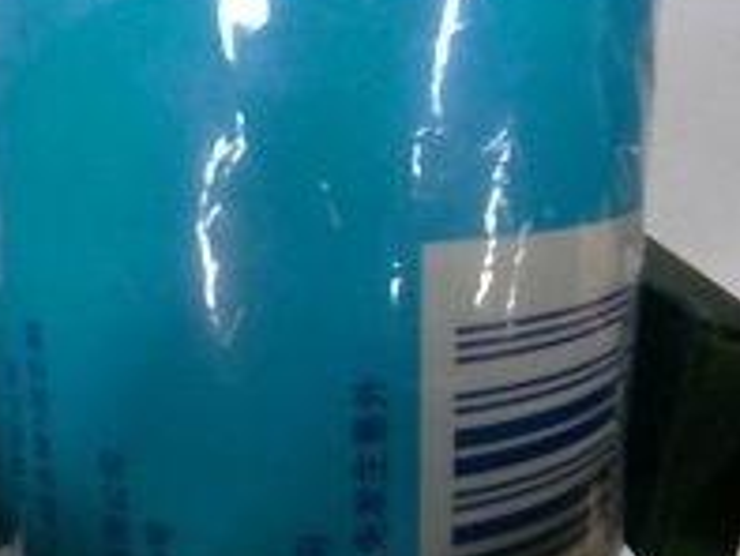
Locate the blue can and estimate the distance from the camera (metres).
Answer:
[291,294], 0.062 metres

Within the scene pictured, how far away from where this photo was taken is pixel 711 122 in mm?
238

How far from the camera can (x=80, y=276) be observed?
6.2 centimetres

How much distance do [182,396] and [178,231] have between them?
0.043 ft

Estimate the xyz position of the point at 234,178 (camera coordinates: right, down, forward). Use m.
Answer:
(-0.010, -0.007, 0.060)

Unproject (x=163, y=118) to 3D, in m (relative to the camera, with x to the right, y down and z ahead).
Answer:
(-0.015, -0.012, 0.059)

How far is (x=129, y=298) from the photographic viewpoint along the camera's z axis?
0.062 meters

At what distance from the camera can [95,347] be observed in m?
0.063

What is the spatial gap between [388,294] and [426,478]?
1.6 cm

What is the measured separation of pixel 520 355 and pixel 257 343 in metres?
0.022

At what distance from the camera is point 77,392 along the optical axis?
6.5cm

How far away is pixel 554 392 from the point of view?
73mm

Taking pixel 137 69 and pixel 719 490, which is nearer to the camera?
pixel 137 69

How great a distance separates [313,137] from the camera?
6.0cm

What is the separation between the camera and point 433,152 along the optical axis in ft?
0.207

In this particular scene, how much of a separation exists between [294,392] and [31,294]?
23 millimetres

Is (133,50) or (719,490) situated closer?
(133,50)
